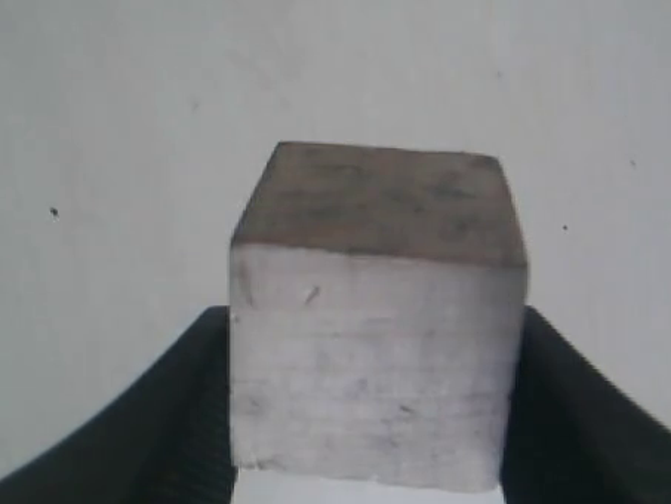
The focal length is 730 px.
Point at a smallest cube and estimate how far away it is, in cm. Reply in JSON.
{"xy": [375, 322], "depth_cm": 9.2}
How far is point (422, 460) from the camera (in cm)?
9.8
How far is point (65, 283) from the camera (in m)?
0.250
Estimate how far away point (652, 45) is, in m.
0.235
